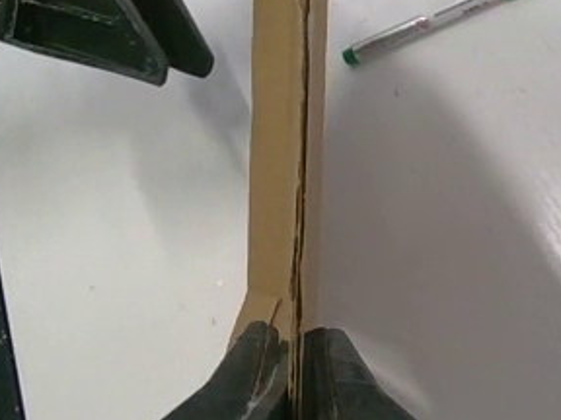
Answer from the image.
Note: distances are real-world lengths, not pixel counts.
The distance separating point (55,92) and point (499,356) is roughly 0.417 metres.
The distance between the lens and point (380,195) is 0.422 metres.
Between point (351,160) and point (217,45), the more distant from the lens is point (217,45).
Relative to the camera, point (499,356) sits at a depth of 0.351 metres.
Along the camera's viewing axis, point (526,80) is 0.408 metres out.
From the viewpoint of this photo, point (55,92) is 0.614 metres away.
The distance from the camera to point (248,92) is 0.505 metres.
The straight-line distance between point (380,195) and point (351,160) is 0.032 metres.
